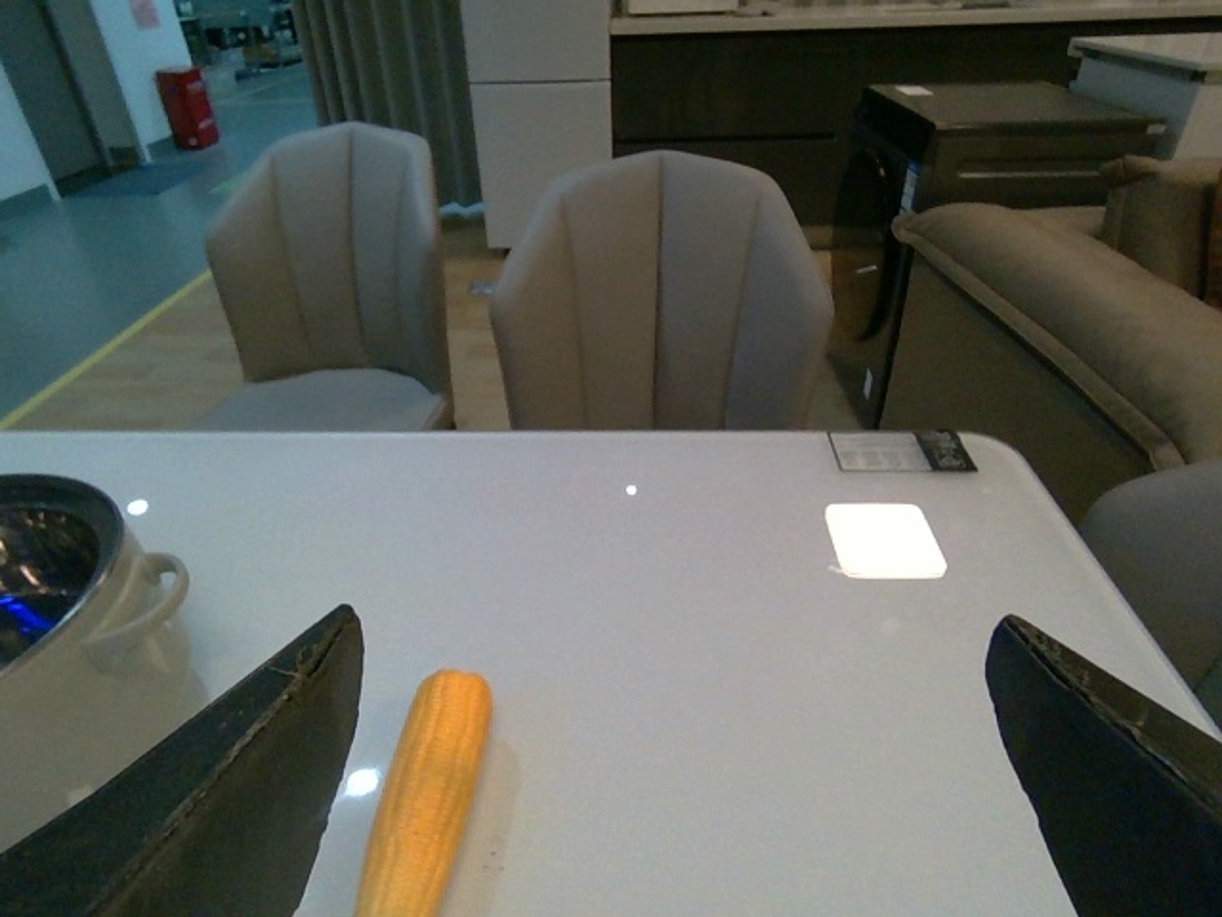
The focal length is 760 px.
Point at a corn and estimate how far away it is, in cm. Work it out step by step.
Pixel: (424, 795)
Edge pixels: (385, 786), (470, 810)
Size in pixels = √((470 − 385)² + (810 − 786)²) = 88 px
Physical size ≈ 4.8 cm
Distance from the camera = focal length × physical size / size in pixels = 760 × 4.8 / 88 = 41.5 cm
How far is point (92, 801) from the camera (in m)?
0.066
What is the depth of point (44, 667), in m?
0.374
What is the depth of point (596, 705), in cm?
51.9
